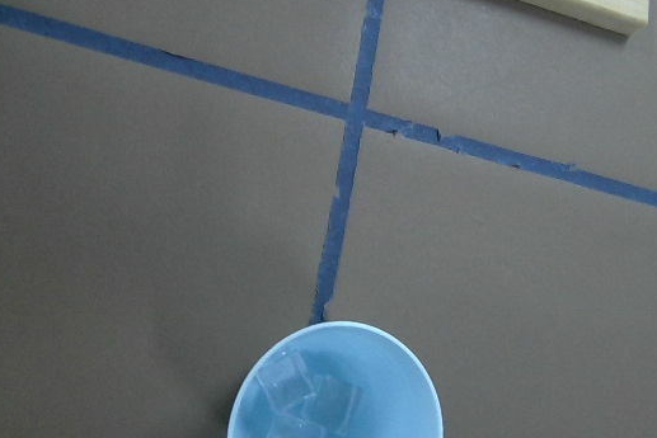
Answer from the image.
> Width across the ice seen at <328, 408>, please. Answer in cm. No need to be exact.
Roughly 2cm.
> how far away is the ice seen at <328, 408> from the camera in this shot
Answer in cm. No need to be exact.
Roughly 27cm.
